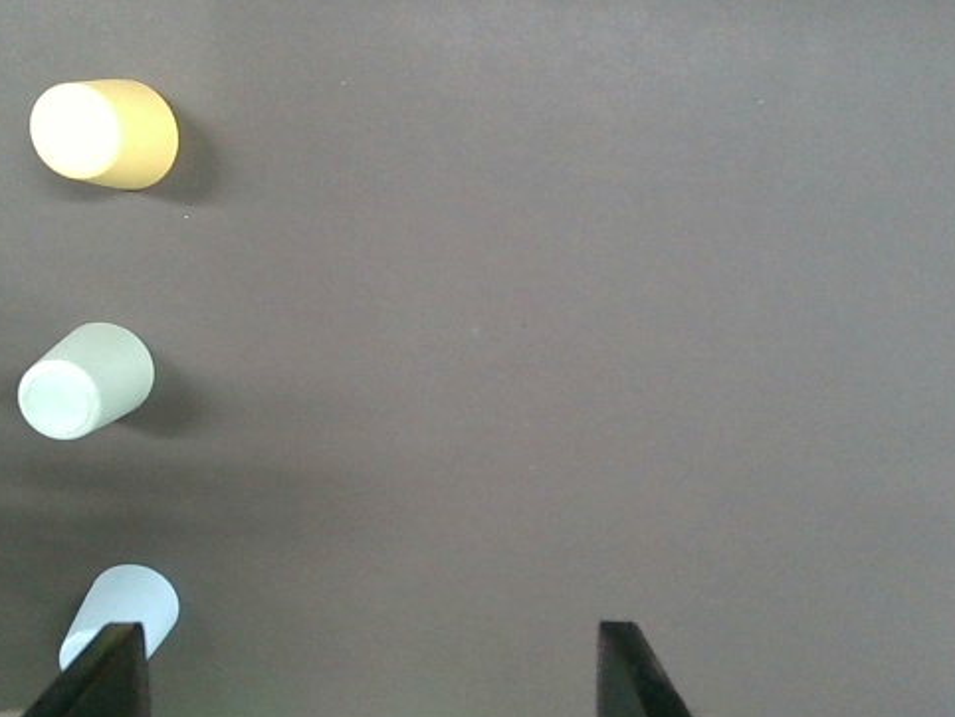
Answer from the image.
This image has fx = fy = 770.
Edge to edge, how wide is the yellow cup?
About 0.065 m, judging by the image.
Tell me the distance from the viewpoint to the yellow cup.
Around 0.465 m.
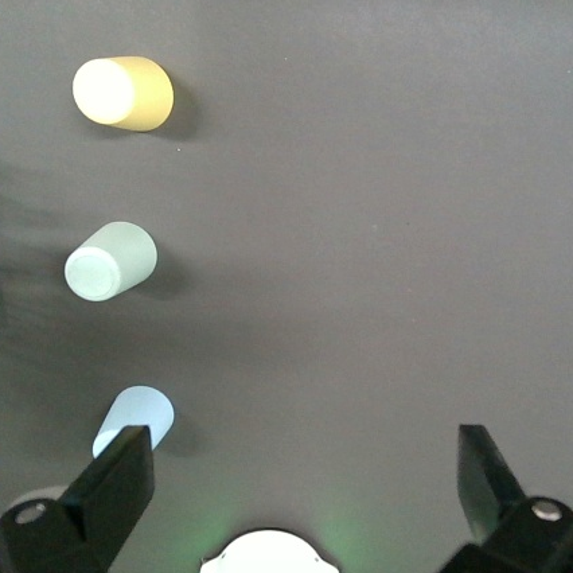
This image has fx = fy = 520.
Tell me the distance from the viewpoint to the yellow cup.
Around 0.465 m.
